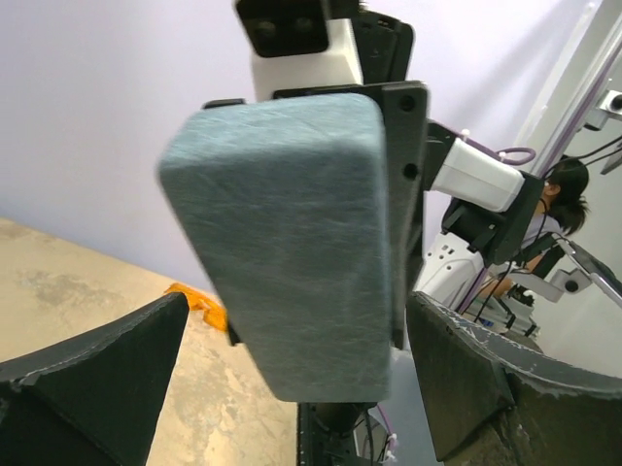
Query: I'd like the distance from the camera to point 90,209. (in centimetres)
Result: 72.6 centimeters or so.
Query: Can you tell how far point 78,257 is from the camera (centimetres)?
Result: 67.9 centimeters from the camera.
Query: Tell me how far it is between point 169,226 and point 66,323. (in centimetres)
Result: My estimate is 26.3 centimeters.
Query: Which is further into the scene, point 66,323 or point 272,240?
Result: Point 66,323 is the farther one.
